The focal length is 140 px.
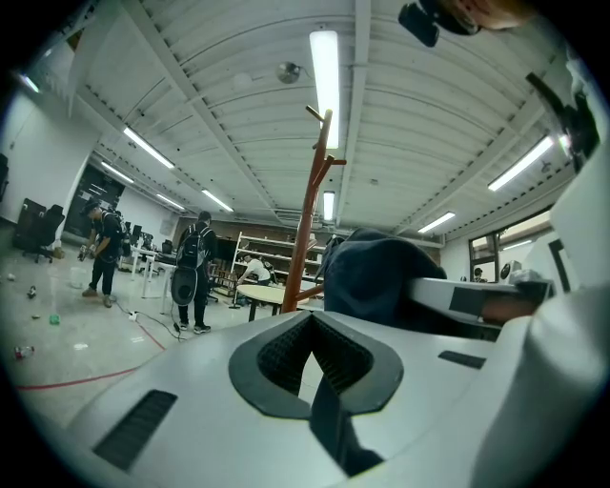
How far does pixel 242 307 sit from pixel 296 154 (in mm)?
3423

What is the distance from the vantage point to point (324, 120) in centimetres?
42.9

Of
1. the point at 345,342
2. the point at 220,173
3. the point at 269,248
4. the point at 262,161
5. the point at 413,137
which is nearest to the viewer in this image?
the point at 345,342

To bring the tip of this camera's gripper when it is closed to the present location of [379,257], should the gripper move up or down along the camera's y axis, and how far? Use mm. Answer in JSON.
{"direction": "up", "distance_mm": 41}

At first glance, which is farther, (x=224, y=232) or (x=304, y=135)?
(x=224, y=232)

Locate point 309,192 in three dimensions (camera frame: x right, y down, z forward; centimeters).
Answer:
(0.8, -13.5, 35.9)

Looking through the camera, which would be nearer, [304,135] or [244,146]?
[304,135]

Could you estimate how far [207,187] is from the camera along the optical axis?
3.500 metres

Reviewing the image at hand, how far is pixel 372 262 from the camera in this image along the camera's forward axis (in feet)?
0.405

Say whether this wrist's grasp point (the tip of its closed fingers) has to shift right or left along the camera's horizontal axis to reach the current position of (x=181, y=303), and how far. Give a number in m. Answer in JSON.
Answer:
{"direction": "left", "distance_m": 1.468}

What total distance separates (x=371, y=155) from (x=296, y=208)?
253.1cm

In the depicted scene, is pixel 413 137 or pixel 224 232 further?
pixel 224 232

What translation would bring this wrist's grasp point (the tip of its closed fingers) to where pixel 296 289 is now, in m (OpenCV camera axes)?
(-0.028, 0.044, 0.192)

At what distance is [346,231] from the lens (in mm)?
4150

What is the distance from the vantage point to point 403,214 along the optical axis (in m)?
3.215

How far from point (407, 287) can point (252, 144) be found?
8.829 feet

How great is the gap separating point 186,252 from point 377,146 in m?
2.862

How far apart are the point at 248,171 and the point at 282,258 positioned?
8.091ft

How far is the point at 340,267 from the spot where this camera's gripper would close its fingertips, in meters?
0.049

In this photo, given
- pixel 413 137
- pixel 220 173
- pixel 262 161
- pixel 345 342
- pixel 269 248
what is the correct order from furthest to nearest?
pixel 269 248 > pixel 220 173 > pixel 262 161 > pixel 413 137 > pixel 345 342

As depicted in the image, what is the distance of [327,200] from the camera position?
8.862 ft

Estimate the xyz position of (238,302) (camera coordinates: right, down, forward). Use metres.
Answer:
(-1.661, 1.445, 3.207)

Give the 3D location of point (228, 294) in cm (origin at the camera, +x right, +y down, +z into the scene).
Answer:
(-218.9, 143.4, 362.7)

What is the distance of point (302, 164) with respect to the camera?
232.9 cm

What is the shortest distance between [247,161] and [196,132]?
41.26 inches

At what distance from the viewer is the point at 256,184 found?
9.951 feet

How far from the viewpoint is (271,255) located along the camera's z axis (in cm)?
413.8
